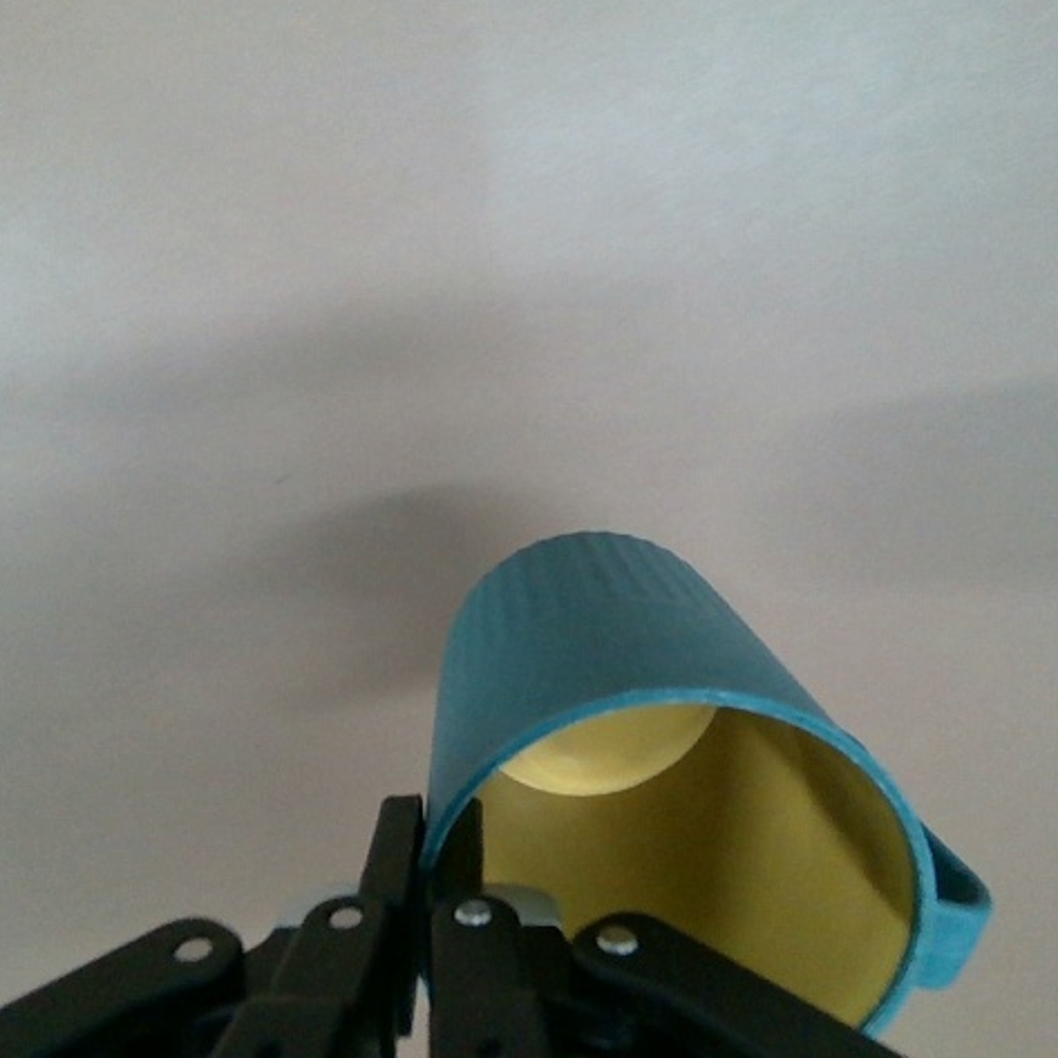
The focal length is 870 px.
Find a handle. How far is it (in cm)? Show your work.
Location: (965, 902)
Edges: (952, 982), (960, 859)
Size in pixels = √((960 − 952)² + (982 − 859)²) = 123 px
True size ≈ 1.9 cm
Distance from the camera = focal length × true size ÷ size in pixels = 870 × 1.9 ÷ 123 = 13.4 cm
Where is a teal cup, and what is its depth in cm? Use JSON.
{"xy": [647, 761], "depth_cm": 21.7}
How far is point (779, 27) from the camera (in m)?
0.301
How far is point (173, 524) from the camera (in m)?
0.378
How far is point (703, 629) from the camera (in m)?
0.148
